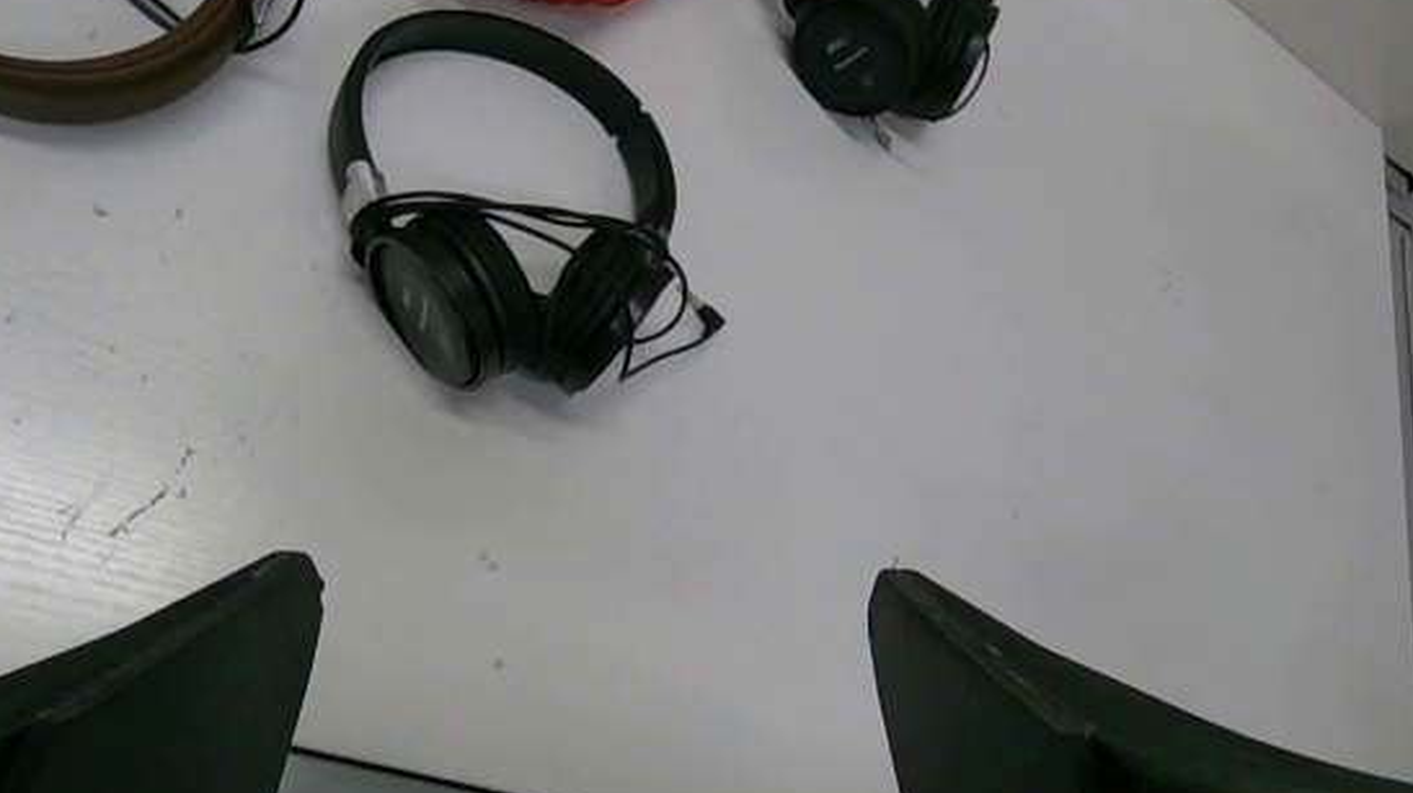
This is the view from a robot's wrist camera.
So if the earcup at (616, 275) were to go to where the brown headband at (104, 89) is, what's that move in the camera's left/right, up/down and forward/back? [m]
left 0.173 / up 0.057 / back 0.037
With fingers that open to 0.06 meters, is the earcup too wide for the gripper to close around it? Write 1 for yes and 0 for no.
0
